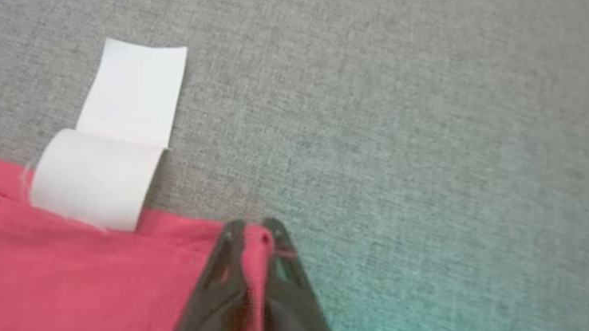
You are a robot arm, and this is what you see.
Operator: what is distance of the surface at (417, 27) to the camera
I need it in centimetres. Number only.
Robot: 14.5
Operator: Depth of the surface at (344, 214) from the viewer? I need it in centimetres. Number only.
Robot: 10.7
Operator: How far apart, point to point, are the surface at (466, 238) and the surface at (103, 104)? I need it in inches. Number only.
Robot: 4.2
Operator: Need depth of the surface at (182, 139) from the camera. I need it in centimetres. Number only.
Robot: 10.8
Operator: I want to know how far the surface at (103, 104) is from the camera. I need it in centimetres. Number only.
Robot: 10.8
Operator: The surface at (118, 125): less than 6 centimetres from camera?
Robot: No
